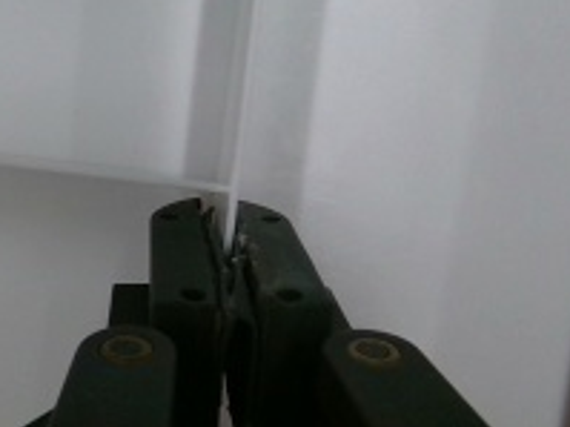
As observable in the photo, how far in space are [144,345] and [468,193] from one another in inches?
5.11

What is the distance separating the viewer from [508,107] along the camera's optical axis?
0.604ft

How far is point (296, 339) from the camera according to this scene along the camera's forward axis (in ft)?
0.270

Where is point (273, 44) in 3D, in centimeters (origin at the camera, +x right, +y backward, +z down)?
(-0.4, -16.9, -4.5)

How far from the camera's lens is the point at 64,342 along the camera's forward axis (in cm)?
16.1

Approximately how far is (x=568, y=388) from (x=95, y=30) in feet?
0.539

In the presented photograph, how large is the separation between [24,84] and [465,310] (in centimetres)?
13.5

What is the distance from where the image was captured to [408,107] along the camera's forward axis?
0.178 m

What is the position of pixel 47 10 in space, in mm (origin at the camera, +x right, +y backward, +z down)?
(-62, -156, -54)

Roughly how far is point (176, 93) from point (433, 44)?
0.071m

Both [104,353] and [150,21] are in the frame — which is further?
[150,21]

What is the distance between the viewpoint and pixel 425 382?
72 mm

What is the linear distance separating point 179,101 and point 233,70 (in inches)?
0.65

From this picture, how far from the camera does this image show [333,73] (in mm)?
173

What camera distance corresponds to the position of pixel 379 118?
17.6cm

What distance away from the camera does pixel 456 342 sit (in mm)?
184

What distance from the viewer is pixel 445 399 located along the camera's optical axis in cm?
7.0

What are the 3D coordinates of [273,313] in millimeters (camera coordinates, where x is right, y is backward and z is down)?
(-2, -81, 13)

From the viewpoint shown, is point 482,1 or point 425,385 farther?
point 482,1

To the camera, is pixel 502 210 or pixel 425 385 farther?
pixel 502 210

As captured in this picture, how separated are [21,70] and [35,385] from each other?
0.085m
